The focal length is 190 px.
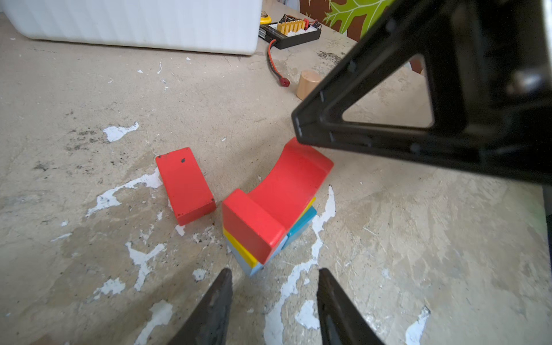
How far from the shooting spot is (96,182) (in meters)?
0.158

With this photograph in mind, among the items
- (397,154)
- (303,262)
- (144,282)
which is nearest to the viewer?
(397,154)

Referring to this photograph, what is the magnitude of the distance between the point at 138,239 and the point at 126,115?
13.6cm

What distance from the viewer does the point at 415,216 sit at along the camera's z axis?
195 mm

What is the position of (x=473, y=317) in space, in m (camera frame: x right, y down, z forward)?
(0.152, 0.106, 0.148)

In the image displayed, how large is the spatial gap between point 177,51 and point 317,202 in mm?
306

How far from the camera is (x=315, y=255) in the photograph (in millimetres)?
154

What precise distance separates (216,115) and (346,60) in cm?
18.8

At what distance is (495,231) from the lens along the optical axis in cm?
20.3

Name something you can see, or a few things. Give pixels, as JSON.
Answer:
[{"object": "tower", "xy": [243, 249]}]

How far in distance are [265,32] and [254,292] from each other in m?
0.415

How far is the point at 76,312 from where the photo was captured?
111mm

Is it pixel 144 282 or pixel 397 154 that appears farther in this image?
pixel 144 282

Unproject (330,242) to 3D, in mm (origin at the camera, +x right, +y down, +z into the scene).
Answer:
(47, 57, 163)

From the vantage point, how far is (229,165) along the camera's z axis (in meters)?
0.191

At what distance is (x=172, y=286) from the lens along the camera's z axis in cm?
12.6

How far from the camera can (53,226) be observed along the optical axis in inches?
5.28
